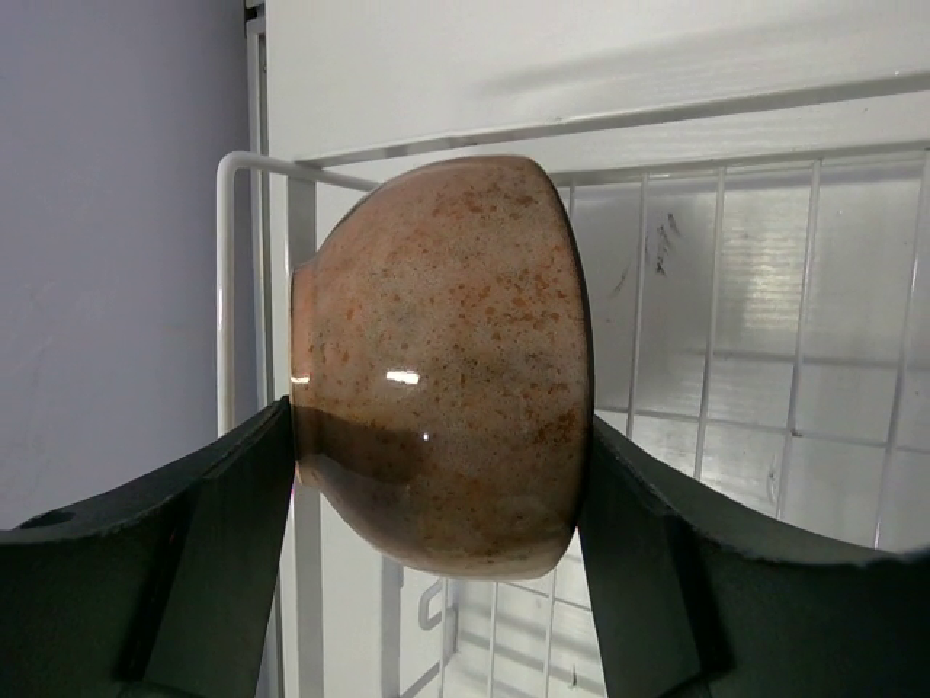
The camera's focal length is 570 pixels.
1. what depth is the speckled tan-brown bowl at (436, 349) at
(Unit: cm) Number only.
11.8
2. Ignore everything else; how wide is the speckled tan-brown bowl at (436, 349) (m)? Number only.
0.067
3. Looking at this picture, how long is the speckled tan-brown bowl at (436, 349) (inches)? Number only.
3.8
